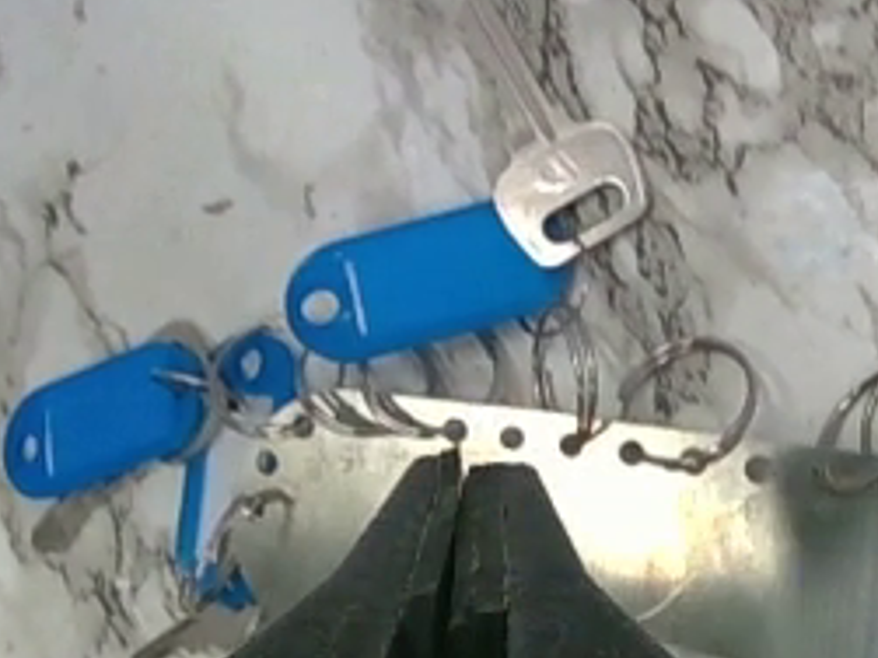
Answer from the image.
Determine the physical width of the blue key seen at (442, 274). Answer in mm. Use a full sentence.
The estimated width of the blue key seen at (442, 274) is 21 mm.

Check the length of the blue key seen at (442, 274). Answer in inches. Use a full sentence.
Physically, the blue key seen at (442, 274) is about 1.6 in in length.

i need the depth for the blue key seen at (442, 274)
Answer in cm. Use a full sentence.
The camera is separated from the blue key seen at (442, 274) by 22.9 cm.

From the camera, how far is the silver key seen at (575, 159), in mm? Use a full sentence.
Seen from the camera, the silver key seen at (575, 159) lies at a depth of 233 mm.

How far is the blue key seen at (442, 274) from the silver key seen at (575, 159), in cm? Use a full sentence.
A string stretched from the blue key seen at (442, 274) to the silver key seen at (575, 159) would measure 3.0 cm.

